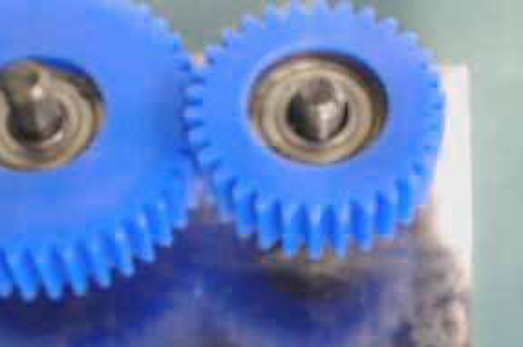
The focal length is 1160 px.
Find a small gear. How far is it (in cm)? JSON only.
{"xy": [238, 141], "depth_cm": 26.8}
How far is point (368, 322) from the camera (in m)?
0.313
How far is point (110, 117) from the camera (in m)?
0.279
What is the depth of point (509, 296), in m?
0.334
